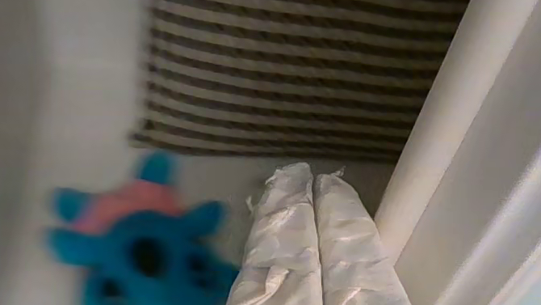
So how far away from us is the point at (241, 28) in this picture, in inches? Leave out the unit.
23.6
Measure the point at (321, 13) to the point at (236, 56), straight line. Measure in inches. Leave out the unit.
4.2
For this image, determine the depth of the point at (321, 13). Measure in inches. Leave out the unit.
23.4
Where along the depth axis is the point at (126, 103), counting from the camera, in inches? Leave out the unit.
28.1
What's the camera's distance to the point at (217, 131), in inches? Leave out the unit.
25.5
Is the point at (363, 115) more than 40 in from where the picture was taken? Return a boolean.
False
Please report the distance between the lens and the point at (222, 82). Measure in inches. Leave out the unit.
24.5
